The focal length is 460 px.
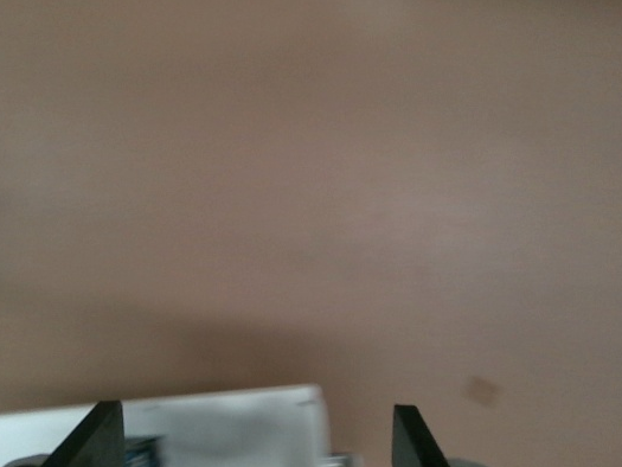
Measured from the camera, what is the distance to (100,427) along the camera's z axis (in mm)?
128

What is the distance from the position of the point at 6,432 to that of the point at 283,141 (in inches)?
13.58

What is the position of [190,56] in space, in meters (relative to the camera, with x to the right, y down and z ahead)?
(-0.132, -0.193, 0.497)

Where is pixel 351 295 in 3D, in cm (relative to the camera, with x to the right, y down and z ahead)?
(4.1, 6.4, 46.8)

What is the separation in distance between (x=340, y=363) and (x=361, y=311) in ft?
0.187

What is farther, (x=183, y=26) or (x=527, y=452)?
(x=183, y=26)

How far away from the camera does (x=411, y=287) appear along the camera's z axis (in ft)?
1.526

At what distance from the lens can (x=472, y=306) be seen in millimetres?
460

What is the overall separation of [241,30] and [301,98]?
10.2 centimetres

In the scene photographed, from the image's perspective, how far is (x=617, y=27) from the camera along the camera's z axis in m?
0.474

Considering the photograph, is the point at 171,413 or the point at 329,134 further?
the point at 329,134

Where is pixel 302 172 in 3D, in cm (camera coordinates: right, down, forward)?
(-0.9, -6.3, 48.0)

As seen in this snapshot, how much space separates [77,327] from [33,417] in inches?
8.77

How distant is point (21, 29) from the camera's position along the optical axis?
20.13 inches

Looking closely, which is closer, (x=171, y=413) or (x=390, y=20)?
(x=171, y=413)

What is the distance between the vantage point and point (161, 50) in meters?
0.499

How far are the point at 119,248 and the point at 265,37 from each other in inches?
10.87

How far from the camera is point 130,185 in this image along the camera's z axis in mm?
489

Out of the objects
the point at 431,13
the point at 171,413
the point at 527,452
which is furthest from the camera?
the point at 431,13

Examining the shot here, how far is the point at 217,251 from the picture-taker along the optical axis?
0.479 meters

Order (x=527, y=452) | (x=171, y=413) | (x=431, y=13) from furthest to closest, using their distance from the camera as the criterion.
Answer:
(x=431, y=13), (x=527, y=452), (x=171, y=413)

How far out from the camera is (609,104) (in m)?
0.468

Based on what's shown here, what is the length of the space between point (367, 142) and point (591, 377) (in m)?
0.318
